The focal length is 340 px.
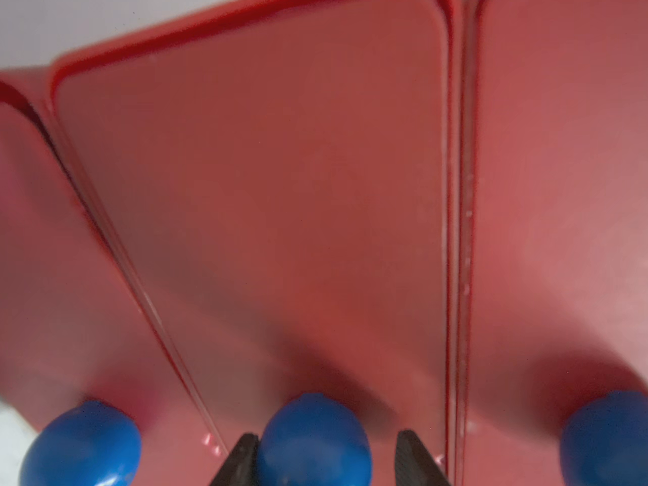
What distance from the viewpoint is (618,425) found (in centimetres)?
8.0

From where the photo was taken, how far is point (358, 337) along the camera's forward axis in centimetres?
8.4

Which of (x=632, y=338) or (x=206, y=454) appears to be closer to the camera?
(x=632, y=338)

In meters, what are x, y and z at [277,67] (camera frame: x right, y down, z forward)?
(-0.008, -0.028, 0.057)

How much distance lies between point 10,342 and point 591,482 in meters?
0.16

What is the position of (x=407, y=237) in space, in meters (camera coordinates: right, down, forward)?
(0.017, -0.001, 0.072)

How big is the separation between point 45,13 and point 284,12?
146 mm

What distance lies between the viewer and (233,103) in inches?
2.37

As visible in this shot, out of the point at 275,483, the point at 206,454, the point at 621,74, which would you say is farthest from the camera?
the point at 206,454

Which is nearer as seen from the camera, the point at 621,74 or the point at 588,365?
the point at 621,74

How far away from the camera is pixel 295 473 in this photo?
0.256ft

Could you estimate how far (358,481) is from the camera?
0.08 m

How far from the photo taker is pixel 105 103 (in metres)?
0.06

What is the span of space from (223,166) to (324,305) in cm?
3.7

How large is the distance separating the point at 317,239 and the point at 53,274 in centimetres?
7.0

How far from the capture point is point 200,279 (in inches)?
3.18

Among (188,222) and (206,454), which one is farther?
(206,454)

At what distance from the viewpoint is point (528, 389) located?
0.295ft

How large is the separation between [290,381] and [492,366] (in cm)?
5.2

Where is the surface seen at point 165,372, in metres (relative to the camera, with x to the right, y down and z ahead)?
(-0.047, 0.036, 0.098)

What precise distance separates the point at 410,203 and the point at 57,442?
0.12 meters

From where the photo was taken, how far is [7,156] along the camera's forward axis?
0.07 meters

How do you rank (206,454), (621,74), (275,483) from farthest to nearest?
(206,454) → (275,483) → (621,74)
